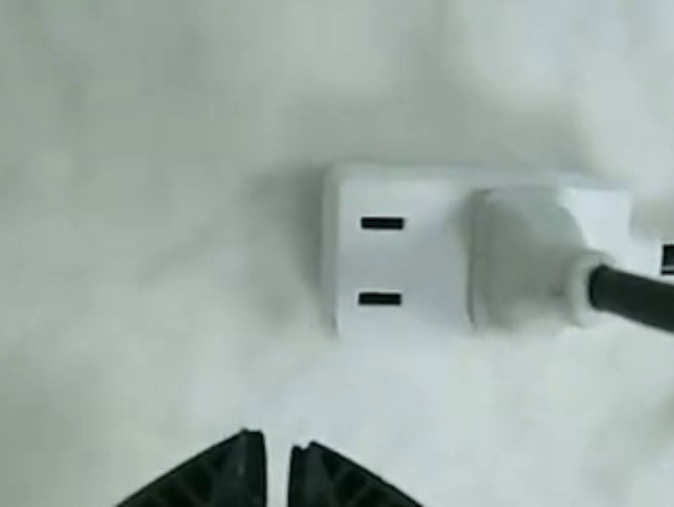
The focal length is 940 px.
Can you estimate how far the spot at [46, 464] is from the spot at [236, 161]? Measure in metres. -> Roughly 0.066 metres in a straight line.
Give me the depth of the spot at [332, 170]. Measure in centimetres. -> About 16.2 centimetres from the camera.
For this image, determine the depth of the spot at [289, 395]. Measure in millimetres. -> Somewhere near 170 millimetres.
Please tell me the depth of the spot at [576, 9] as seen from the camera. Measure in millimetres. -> Looks like 163 millimetres.
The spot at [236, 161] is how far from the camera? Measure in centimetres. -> The spot at [236, 161] sits about 16.5 centimetres away.
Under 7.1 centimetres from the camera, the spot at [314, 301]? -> No
